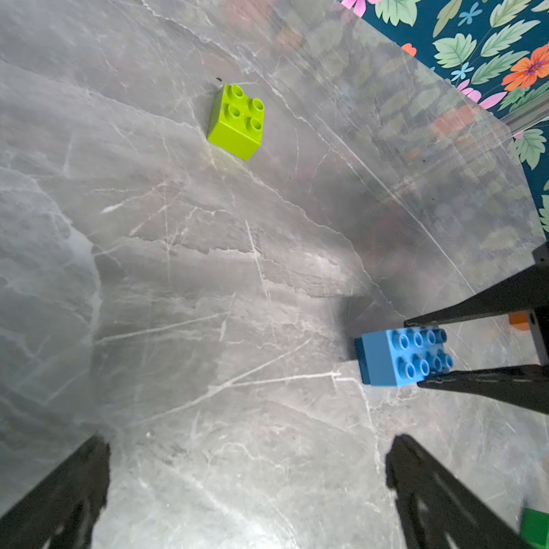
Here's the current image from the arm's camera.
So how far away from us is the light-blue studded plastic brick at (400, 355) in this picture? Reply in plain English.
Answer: The camera sees the light-blue studded plastic brick at (400, 355) at a depth of 195 mm.
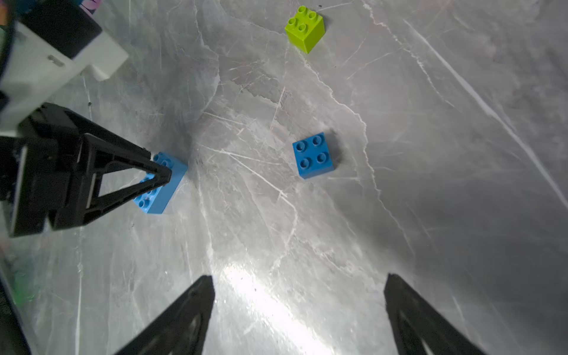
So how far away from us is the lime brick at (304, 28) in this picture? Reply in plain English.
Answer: The camera sees the lime brick at (304, 28) at a depth of 210 mm.
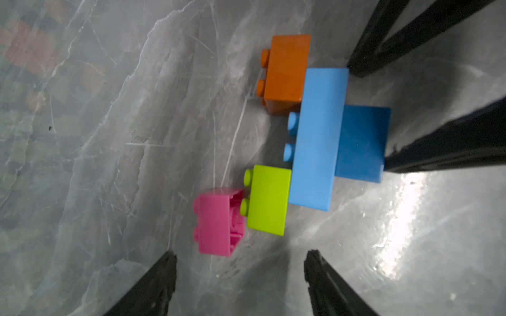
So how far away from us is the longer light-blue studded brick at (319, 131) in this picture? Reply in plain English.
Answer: The camera sees the longer light-blue studded brick at (319, 131) at a depth of 84 mm.
